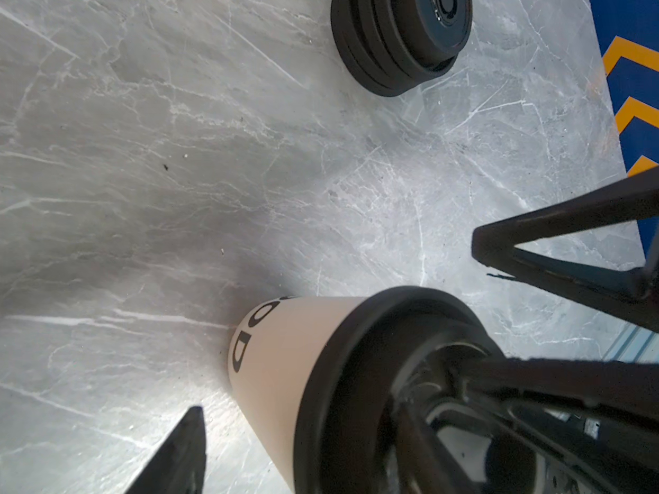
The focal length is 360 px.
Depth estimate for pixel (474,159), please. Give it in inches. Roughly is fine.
13 in
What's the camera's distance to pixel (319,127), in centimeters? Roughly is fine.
23 cm
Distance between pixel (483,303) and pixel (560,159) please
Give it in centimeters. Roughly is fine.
20 cm
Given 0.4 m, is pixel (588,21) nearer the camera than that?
no
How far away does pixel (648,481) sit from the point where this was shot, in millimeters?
104 mm
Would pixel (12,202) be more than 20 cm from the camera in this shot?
no
